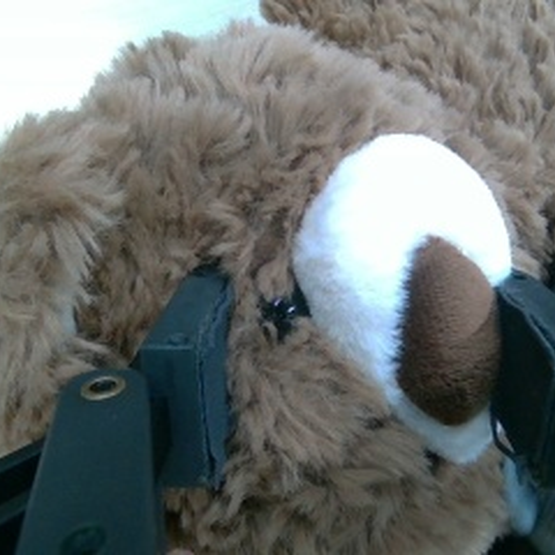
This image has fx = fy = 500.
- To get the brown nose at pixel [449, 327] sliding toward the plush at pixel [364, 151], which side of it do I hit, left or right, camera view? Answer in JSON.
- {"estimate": "right"}
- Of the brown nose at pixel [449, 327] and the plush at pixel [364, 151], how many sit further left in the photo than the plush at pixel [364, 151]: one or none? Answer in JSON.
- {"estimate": "none"}
